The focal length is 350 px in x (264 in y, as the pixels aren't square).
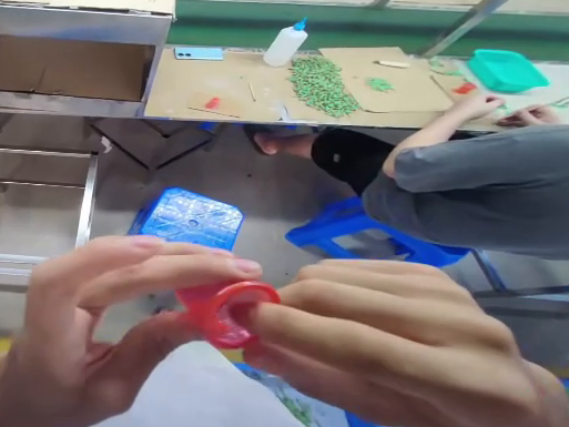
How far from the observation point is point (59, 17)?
0.489 meters

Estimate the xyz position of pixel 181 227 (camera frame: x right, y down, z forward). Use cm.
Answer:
(-28.3, 6.7, 107.9)

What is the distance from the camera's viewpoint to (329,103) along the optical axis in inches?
47.52

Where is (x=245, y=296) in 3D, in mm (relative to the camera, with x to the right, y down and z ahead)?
(-17, 44, 163)

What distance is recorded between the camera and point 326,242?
66.91 inches

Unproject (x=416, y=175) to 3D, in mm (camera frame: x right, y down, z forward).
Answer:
(304, -145, 1165)

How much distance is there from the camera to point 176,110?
0.928 metres

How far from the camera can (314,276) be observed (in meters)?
0.193

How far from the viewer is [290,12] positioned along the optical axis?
1487 millimetres

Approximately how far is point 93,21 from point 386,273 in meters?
0.696

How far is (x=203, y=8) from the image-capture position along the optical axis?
1.279 metres

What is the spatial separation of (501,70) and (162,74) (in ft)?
3.595

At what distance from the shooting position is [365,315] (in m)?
0.176

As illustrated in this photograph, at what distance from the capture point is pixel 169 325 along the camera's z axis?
0.164 meters
